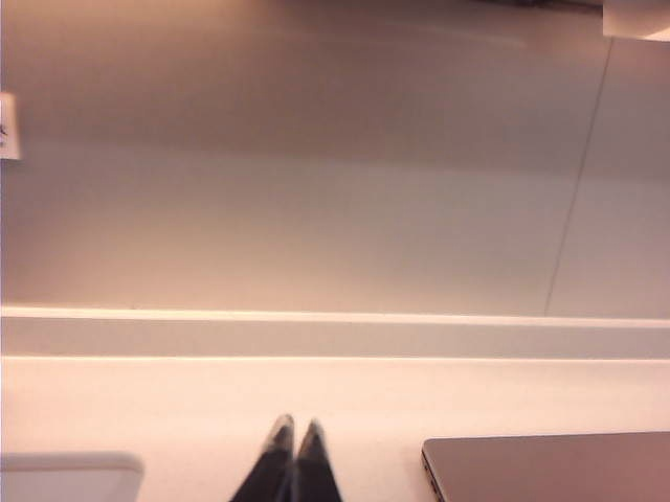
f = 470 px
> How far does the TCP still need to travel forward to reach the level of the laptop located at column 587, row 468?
19.6 cm more.
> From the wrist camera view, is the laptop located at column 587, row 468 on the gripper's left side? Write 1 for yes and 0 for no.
0
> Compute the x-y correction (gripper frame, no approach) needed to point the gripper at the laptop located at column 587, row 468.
The gripper should go 20.9 cm to the right and 26.8 cm down.
